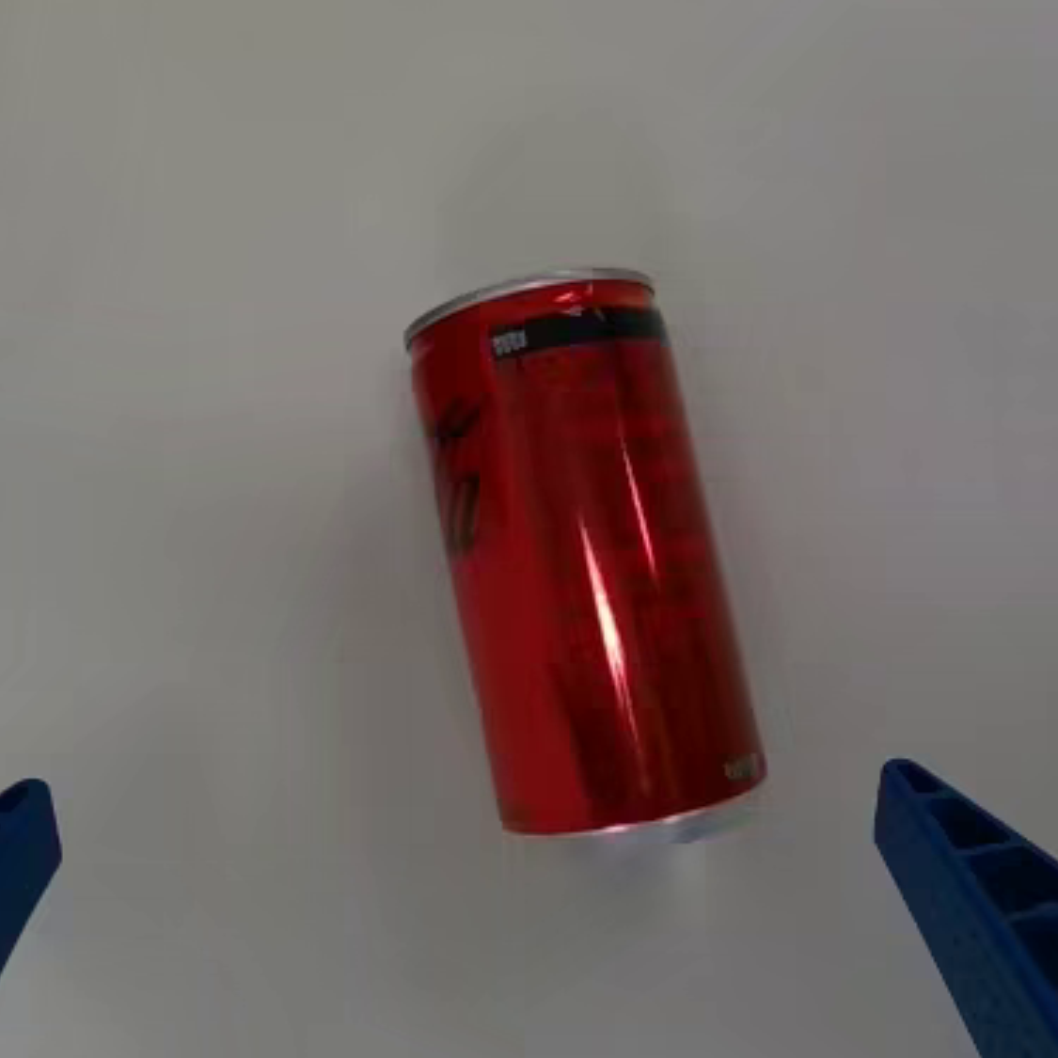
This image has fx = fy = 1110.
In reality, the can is 50 millimeters wide.
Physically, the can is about 100 millimeters in length.
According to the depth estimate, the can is 198 millimeters from the camera.
